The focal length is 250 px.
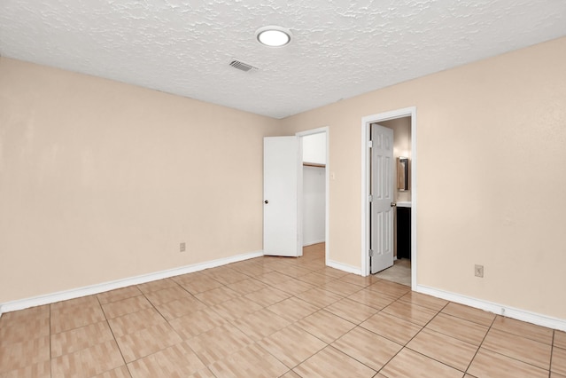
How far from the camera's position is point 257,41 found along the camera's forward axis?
7.34ft

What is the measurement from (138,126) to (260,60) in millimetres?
1841

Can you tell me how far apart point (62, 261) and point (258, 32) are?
310cm

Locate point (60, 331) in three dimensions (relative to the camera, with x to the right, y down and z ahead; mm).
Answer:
(-1916, 1227, 2190)

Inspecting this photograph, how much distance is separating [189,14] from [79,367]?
263 centimetres

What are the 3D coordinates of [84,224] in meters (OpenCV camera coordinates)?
(-2.27, 0.40, 2.91)

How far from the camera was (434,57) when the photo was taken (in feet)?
8.22

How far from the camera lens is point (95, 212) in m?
2.97

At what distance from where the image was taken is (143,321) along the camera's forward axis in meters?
2.36

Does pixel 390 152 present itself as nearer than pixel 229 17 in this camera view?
No

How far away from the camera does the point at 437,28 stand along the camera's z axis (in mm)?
2050

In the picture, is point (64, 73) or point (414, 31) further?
point (64, 73)

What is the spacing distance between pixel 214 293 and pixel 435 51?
11.3ft

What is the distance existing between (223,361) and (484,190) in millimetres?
2845

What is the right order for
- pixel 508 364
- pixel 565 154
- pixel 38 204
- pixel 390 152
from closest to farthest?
pixel 508 364
pixel 565 154
pixel 38 204
pixel 390 152

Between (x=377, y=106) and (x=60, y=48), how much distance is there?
11.4ft

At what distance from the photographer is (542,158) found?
7.42 ft

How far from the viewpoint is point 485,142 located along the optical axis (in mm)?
2542

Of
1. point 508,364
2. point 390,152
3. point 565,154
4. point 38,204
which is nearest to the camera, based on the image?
point 508,364

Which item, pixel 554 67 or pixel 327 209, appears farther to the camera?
pixel 327 209

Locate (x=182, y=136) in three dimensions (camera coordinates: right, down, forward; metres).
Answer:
(-1.44, -0.76, 3.66)

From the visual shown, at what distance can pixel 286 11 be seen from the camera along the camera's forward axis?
1.85 metres

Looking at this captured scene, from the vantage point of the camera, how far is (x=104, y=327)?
225cm
